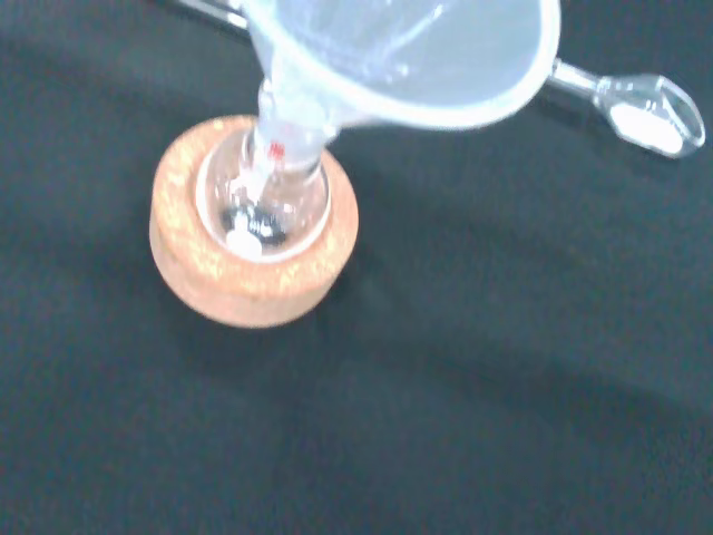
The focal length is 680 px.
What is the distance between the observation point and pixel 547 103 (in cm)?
38.5

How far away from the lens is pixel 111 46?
30.4 centimetres

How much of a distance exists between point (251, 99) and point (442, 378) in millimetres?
154

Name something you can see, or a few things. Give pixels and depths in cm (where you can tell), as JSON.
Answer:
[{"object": "cork ring", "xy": [255, 274]}, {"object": "flask", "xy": [264, 203], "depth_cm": 24.6}, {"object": "funnel", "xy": [412, 56]}]

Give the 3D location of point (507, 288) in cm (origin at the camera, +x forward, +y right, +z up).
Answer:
(32.0, 6.9, -0.9)

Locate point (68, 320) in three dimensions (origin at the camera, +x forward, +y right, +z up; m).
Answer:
(0.248, -0.105, -0.019)

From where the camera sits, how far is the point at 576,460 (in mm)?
293

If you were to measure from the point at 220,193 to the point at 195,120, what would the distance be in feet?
0.23

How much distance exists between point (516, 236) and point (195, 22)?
0.608 feet

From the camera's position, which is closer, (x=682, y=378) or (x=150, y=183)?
(x=150, y=183)

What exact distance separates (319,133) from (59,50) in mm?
154

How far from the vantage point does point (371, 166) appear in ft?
1.06

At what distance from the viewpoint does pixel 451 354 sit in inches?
11.60

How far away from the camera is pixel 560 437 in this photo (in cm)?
29.5

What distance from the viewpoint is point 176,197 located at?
249 millimetres

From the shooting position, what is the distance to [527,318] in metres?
0.32

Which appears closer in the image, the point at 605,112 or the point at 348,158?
the point at 348,158

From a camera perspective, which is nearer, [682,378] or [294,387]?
[294,387]
